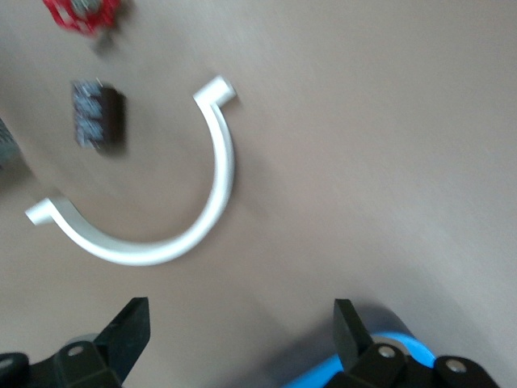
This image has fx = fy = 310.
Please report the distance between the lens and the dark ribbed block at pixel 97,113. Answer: 230 mm.
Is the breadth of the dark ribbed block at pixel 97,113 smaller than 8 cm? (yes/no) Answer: yes
